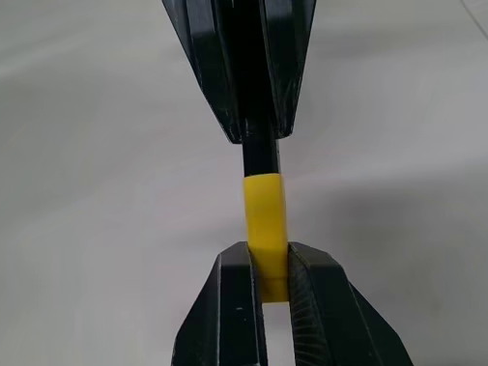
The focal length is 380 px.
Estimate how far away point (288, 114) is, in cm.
10.1
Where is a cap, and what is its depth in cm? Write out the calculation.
Pixel: (263, 213)
Edges: (262, 174), (271, 301)
Size in pixels = sqrt((271 - 262)**2 + (301 - 174)**2) = 127 px
True size ~ 3.1 cm
Depth = focal length * true size / size in pixels = 380 * 3.1 / 127 = 9.3 cm
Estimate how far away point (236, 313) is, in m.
0.067
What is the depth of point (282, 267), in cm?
9.2
